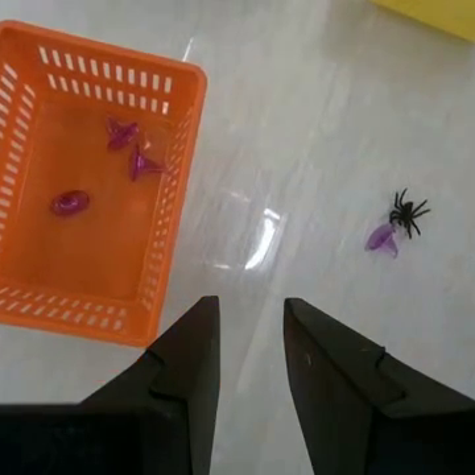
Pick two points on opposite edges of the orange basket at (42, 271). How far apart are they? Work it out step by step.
Physical size: about 15.0 cm
Opposite edges: (38, 327), (102, 44)
Size in the image = sqrt((102 - 38)^2 + (327 - 44)^2) = 290 px
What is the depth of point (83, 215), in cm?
27.2
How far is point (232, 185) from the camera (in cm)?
28.9
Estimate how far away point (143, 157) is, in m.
0.278
